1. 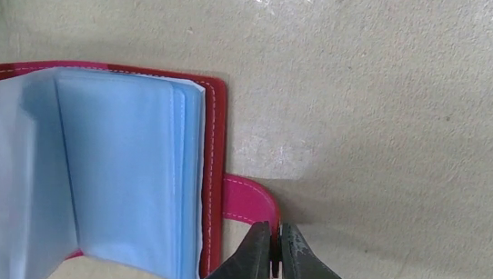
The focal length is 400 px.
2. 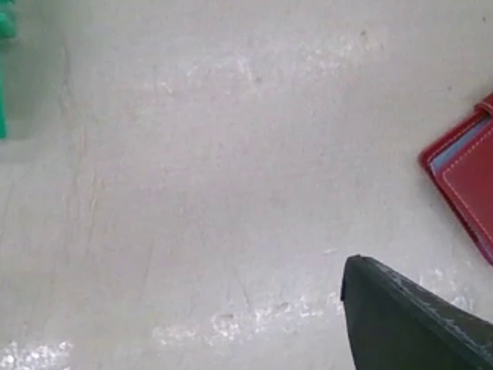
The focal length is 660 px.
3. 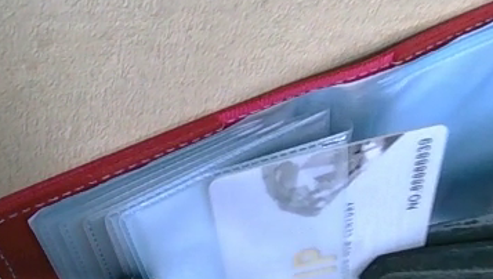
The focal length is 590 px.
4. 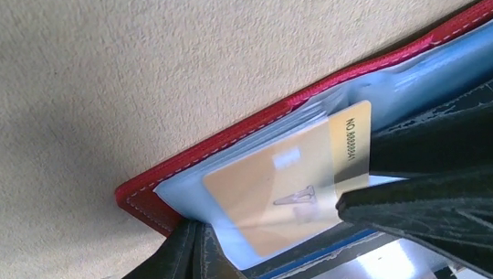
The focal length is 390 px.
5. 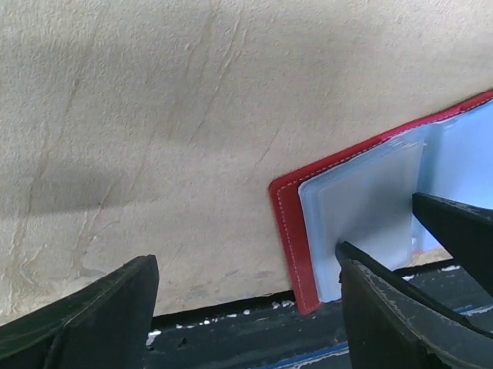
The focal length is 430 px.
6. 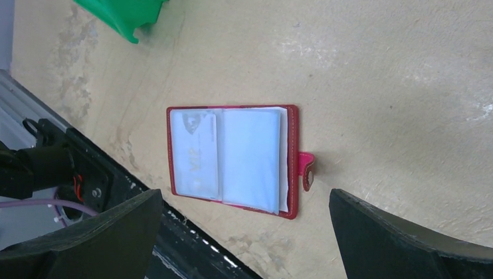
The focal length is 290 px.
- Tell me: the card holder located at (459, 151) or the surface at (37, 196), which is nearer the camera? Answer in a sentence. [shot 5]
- Measured from the camera, the closer of the card holder located at (459, 151) and the surface at (37, 196) is the surface at (37, 196).
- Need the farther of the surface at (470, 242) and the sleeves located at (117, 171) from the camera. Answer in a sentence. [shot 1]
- Between the surface at (470, 242) and the sleeves located at (117, 171), the object deeper in the scene is the sleeves located at (117, 171).
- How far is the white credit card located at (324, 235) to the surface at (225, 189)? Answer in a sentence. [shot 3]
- The direct distance between the white credit card located at (324, 235) and the surface at (225, 189) works out to 1.4 inches.
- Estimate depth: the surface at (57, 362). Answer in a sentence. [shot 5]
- The camera is separated from the surface at (57, 362) by 3.1 inches.
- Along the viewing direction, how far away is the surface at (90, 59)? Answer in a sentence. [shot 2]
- The camera is separated from the surface at (90, 59) by 12.8 inches.
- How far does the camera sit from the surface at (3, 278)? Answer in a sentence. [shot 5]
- The distance between the camera and the surface at (3, 278) comes out to 6.6 inches.
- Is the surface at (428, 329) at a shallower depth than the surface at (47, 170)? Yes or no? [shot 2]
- yes
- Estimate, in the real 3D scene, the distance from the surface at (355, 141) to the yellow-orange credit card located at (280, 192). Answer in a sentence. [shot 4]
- Between the surface at (355, 141) and the yellow-orange credit card located at (280, 192), the distance is 1.2 inches.
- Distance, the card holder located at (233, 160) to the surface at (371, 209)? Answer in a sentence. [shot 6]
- The real-world distance between the card holder located at (233, 160) and the surface at (371, 209) is approximately 7.2 inches.
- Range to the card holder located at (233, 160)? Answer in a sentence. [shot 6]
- The picture puts the card holder located at (233, 160) at a depth of 11.1 inches.
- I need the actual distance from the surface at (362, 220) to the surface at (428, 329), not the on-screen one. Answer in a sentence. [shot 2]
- The vector from the surface at (362, 220) to the surface at (428, 329) has a length of 10.1 inches.
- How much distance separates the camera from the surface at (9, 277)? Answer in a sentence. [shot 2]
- The surface at (9, 277) has a depth from the camera of 12.8 inches.
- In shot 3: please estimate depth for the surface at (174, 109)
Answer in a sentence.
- From the lens, the surface at (174, 109) is about 4.9 inches away.
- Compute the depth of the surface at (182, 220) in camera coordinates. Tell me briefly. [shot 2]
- The surface at (182, 220) is at a depth of 13.4 inches.
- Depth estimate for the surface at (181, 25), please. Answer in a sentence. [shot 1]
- In camera coordinates, the surface at (181, 25) has a depth of 6.6 inches.
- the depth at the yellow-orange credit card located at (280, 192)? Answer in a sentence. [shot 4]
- From the lens, the yellow-orange credit card located at (280, 192) is about 5.6 inches away.
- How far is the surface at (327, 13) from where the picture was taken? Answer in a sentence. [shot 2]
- As far as I can tell, the surface at (327, 13) is 13.7 inches from the camera.
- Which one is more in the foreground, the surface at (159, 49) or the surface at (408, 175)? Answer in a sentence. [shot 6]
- Between the surface at (159, 49) and the surface at (408, 175), the one more in the foreground is the surface at (408, 175).
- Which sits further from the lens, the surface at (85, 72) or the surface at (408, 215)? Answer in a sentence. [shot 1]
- For the surface at (408, 215) versus the surface at (85, 72), the deeper object is the surface at (85, 72).
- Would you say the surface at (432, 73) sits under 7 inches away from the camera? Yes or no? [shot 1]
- yes
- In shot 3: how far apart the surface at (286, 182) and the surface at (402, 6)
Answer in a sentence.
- The surface at (286, 182) and the surface at (402, 6) are 1.8 inches apart.
